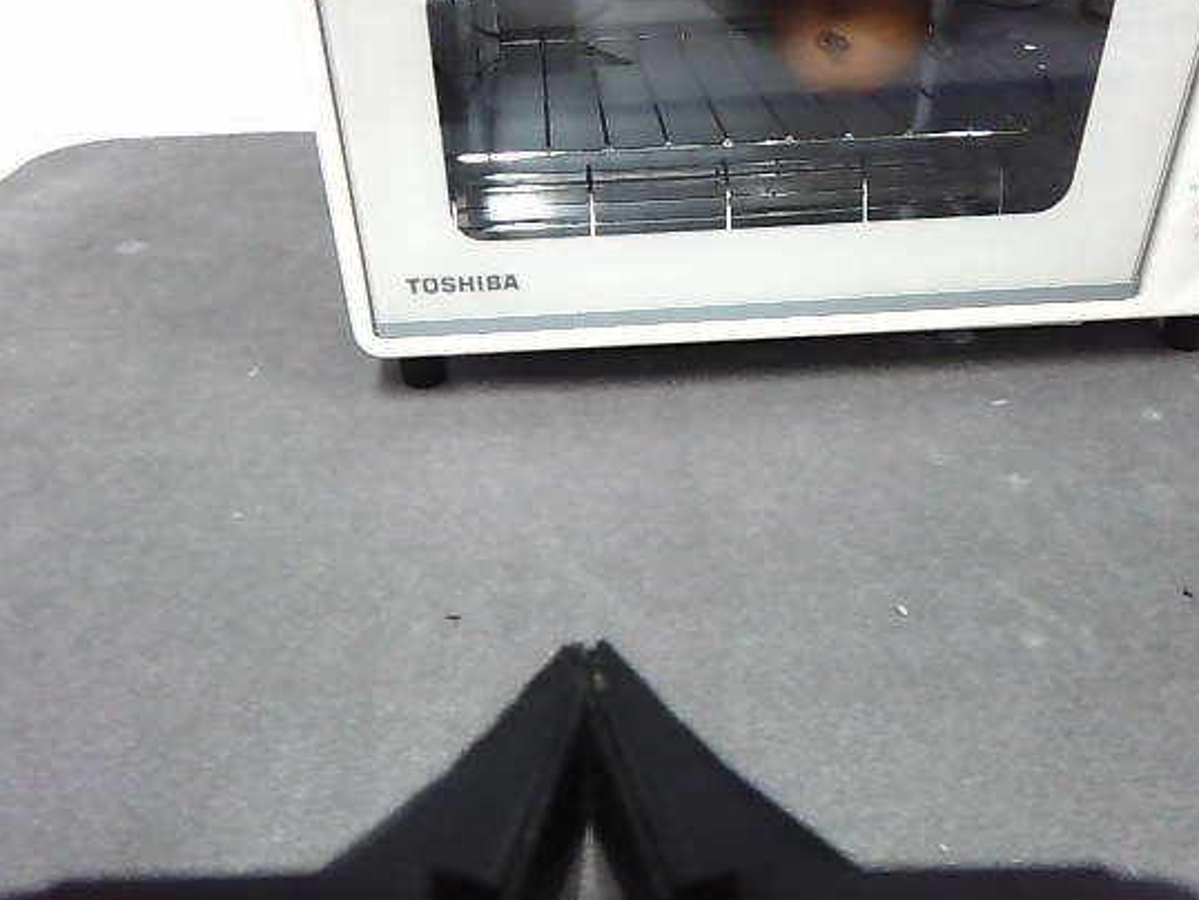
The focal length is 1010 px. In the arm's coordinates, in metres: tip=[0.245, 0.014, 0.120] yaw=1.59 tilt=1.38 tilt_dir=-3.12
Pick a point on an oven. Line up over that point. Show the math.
Oven: pixel (819, 179)
Where the gripper would land: below the image
Error right in the image ≈ 0.084 m
Error up in the image ≈ 0.272 m
Image right, in the arm's axes = (cos(yaw), sin(yaw)) = (cos(1.59), sin(1.59)) = (-0.019, 1.000)
Image up, in the arm's axes = (-sin(yaw), cos(yaw)) = (-1.000, -0.019)
Move = error right × image right + error up × image up = 0.084 × (-0.019, 1.000) + 0.272 × (-1.000, -0.019) = (-0.274, 0.079) m
New position = tip + move = (0.245, 0.014) + (-0.274, 0.079) = (-0.029, 0.093) m
Length of the move = √((-0.274)² + 0.079²) = 0.285 m
Lined up before moving (within 0.02 m)? 0.285 ≥ 0.02, so no
